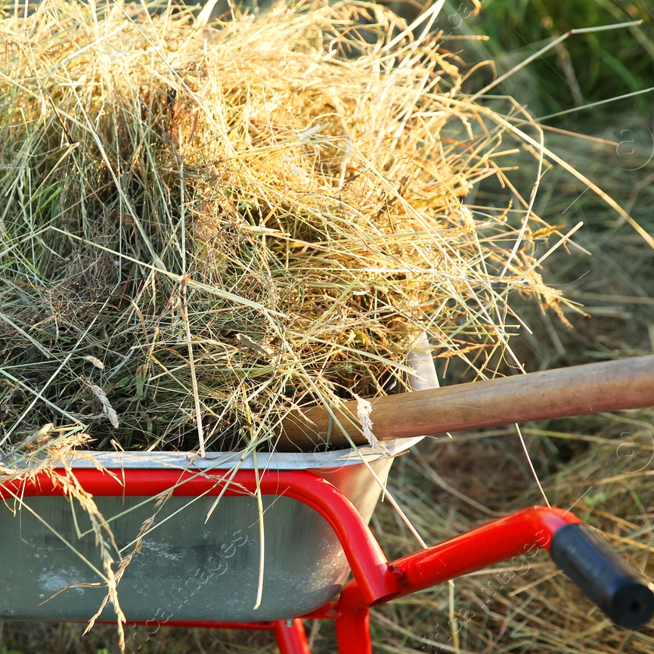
Input: To grasp the black rubber handle grip at (604, 576), what opening width is needed? Tell me briefly.
Output: Probably around 0.040 m.
Input: I want to know how far the black rubber handle grip at (604, 576) is from the camera. Tell me briefly.
Output: Depth: 1.000 m.
